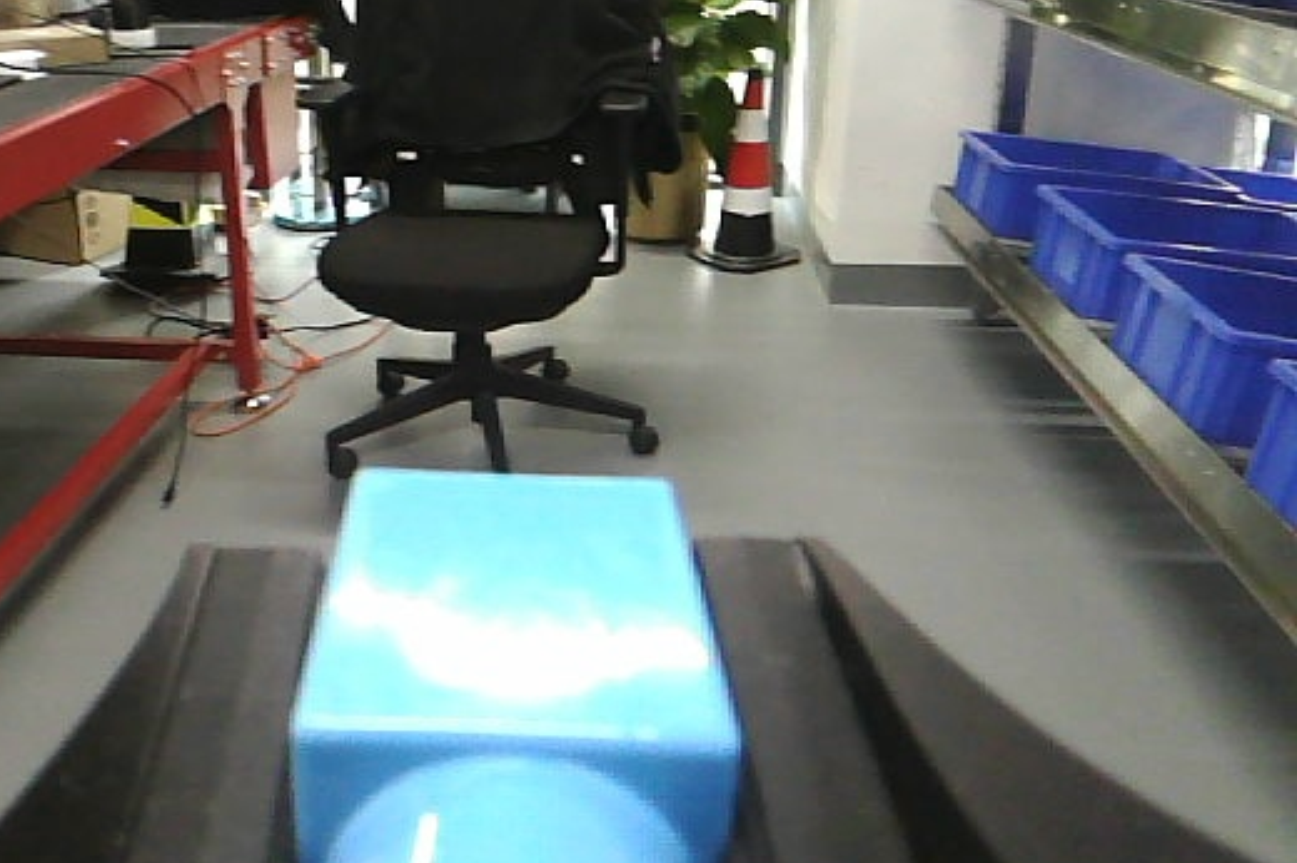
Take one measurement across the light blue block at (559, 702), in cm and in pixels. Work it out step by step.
Actual size ≈ 3.0 cm
Endpoints: (295, 702), (737, 702)
Size in the image = 737 - 295 = 442 px
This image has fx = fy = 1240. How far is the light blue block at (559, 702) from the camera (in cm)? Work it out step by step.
Distance from the camera = focal length × actual size / size in the image = 1240 × 3.0 / 442 = 8.4 cm
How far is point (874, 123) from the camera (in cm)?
275.9
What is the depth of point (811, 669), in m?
0.089
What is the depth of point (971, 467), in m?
2.192
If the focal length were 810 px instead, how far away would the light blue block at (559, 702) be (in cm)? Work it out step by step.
Distance from the camera = focal length × actual size / size in the image = 810 × 3.0 / 442 = 5.5 cm
